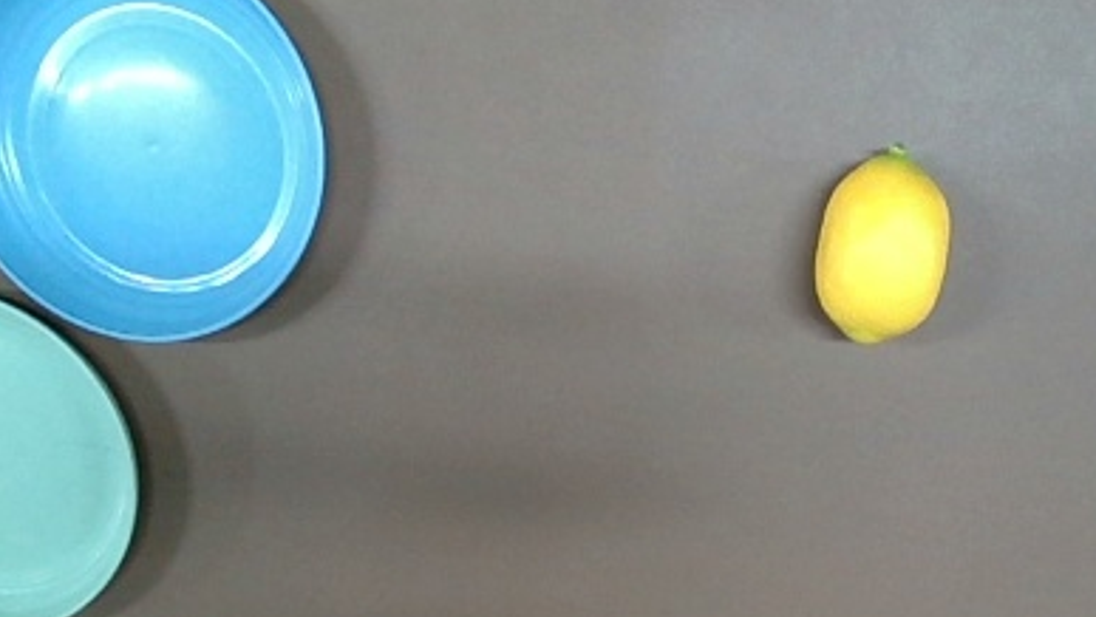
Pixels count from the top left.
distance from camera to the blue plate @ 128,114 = 0.563 meters
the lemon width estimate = 0.059 meters
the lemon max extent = 0.091 meters
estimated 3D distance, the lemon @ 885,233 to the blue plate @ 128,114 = 0.391 meters
